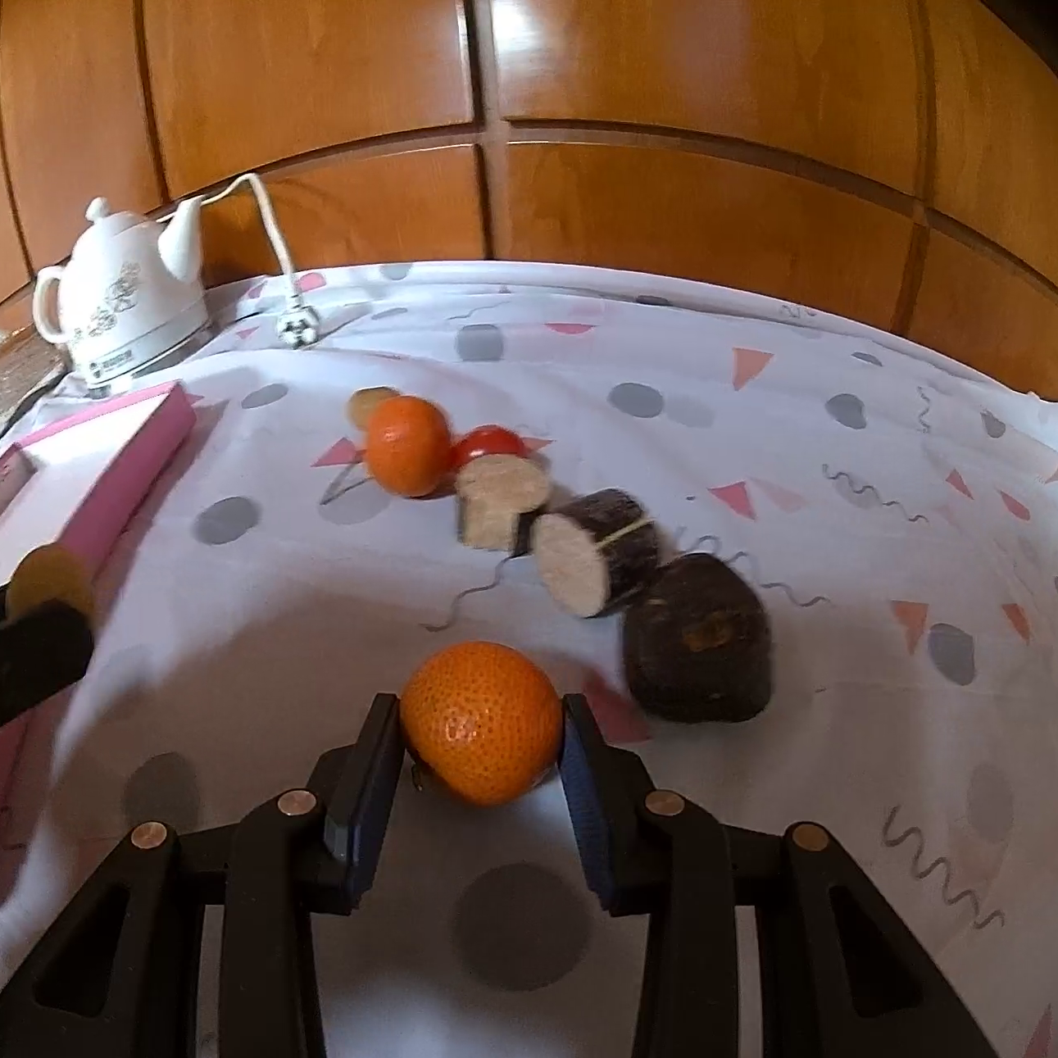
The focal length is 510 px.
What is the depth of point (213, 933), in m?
0.093
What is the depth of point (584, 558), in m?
0.143
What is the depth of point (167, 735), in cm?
12.9
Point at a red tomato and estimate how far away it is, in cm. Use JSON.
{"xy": [487, 438], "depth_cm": 19.6}
